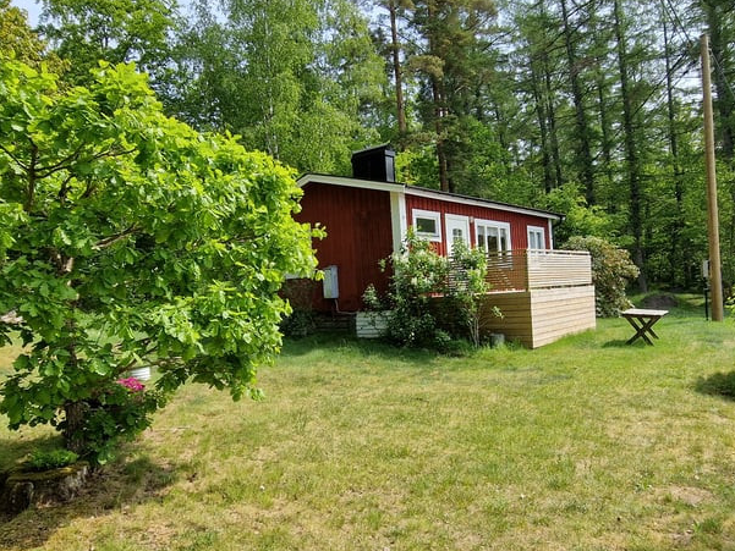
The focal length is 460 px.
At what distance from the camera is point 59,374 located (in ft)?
8.98

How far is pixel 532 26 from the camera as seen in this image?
23.1m

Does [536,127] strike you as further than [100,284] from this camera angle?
Yes

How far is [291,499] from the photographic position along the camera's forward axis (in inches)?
134

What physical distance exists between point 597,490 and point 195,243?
11.2 feet

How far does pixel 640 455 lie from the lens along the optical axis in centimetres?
387

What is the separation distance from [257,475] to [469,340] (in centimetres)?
616

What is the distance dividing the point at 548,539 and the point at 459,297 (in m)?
6.26

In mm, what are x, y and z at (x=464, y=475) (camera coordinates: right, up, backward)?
(777, -1603, -3616)

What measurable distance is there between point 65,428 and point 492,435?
12.0ft

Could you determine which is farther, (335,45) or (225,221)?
(335,45)

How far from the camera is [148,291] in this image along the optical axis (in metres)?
3.15

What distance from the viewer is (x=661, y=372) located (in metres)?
6.64

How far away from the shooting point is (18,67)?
9.01 feet

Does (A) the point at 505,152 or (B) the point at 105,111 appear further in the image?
(A) the point at 505,152

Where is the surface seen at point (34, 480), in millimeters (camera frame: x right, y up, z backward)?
(-2277, -1417, -3349)

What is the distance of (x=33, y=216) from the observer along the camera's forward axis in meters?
3.10

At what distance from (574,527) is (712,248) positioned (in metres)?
10.8

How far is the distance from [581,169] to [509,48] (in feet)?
25.9

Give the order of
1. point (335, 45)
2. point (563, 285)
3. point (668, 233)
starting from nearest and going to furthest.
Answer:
point (563, 285) → point (335, 45) → point (668, 233)

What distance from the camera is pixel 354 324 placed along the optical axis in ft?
36.6

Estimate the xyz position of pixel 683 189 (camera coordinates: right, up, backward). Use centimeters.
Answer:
(1487, 403, -2077)

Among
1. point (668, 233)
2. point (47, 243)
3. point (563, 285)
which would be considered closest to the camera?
point (47, 243)
